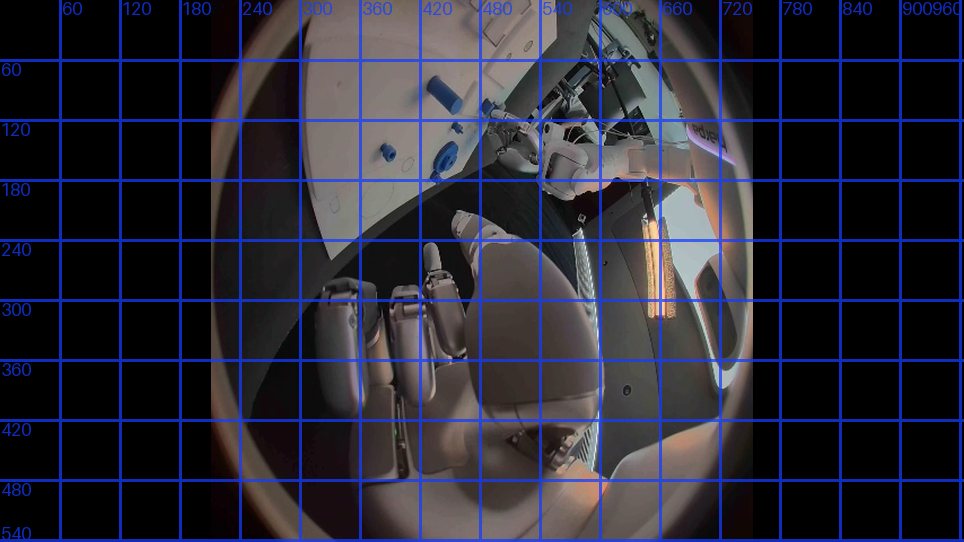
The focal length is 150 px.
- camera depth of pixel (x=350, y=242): 19.2 cm
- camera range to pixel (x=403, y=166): 19.0 cm
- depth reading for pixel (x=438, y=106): 14.9 cm
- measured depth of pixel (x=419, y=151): 19.5 cm
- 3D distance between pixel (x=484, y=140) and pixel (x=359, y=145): 39.5 cm
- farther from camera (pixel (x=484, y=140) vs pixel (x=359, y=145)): pixel (x=484, y=140)
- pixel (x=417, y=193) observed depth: 29.8 cm
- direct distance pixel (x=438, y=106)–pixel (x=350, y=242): 20.6 cm
